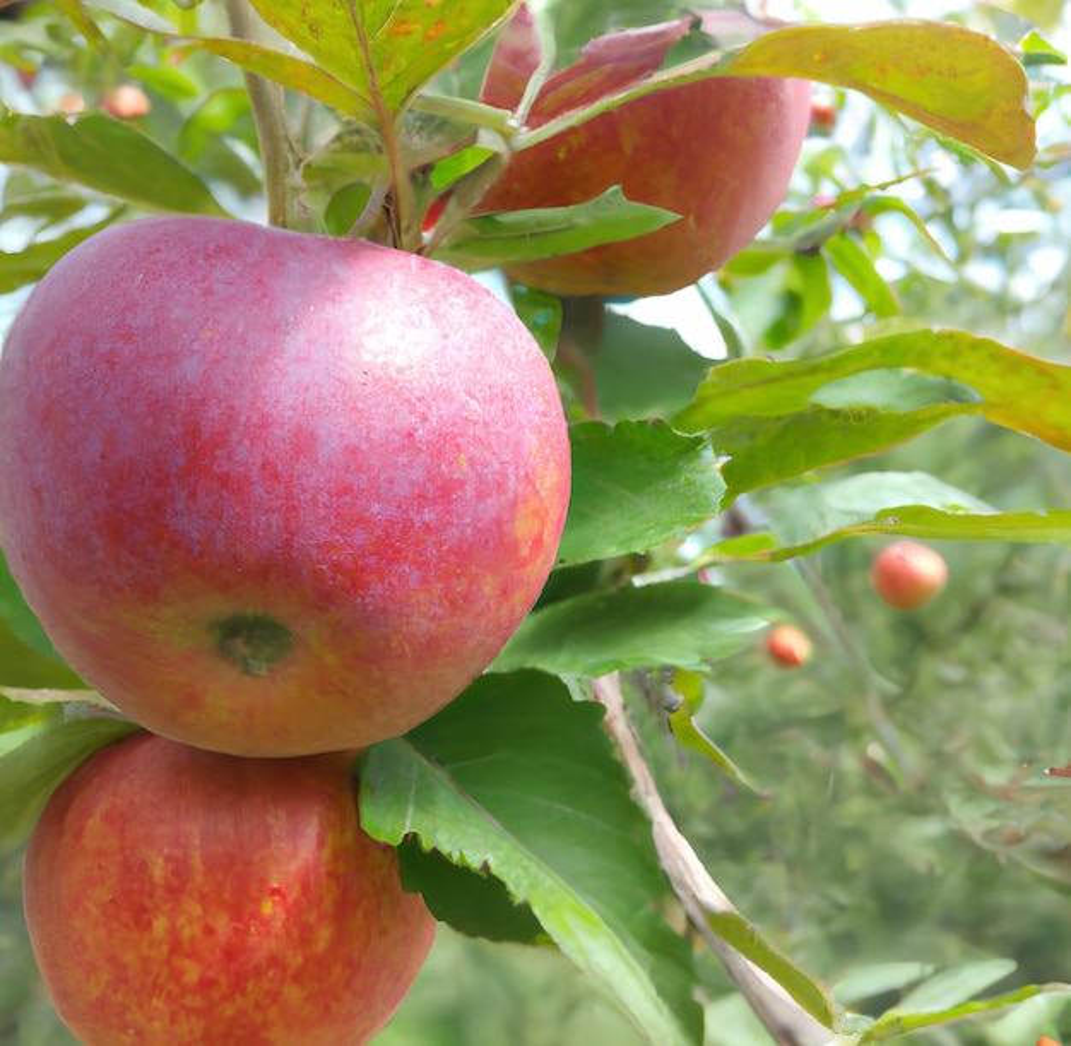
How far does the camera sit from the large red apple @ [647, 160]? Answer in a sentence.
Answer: Seen from the camera, the large red apple @ [647, 160] lies at a depth of 0.380 metres.
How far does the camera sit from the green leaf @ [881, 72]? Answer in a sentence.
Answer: Seen from the camera, the green leaf @ [881, 72] lies at a depth of 0.323 metres.
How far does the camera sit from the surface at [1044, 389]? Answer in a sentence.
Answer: Seen from the camera, the surface at [1044, 389] lies at a depth of 0.346 metres.
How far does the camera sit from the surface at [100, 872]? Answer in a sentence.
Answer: Seen from the camera, the surface at [100, 872] lies at a depth of 0.343 metres.
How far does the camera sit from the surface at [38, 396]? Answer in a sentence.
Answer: Seen from the camera, the surface at [38, 396] lies at a depth of 0.298 metres.
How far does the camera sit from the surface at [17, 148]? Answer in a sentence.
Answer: Seen from the camera, the surface at [17, 148] lies at a depth of 0.371 metres.
